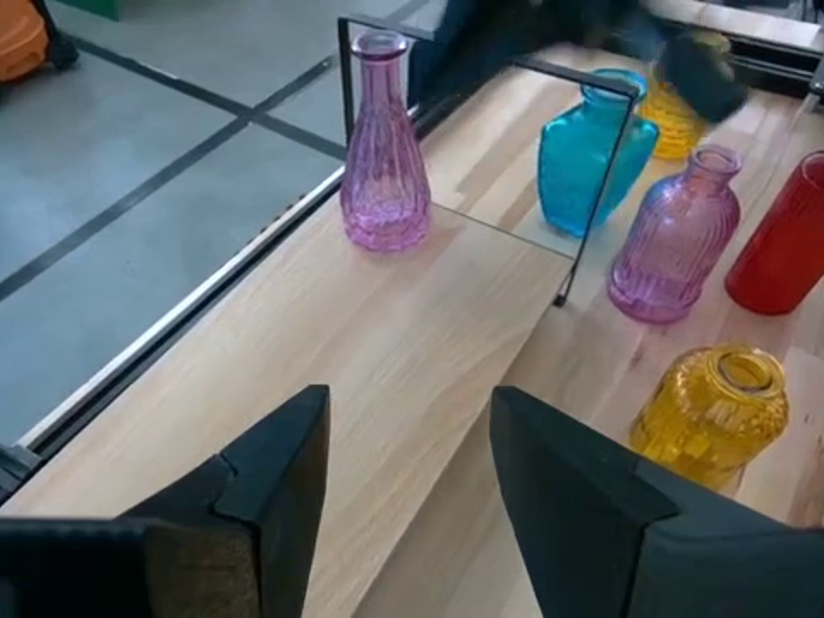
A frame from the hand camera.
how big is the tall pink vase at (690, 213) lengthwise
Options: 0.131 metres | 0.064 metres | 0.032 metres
0.131 metres
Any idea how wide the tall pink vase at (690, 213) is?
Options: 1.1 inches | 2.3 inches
2.3 inches
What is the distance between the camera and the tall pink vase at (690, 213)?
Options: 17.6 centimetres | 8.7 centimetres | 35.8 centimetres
35.8 centimetres
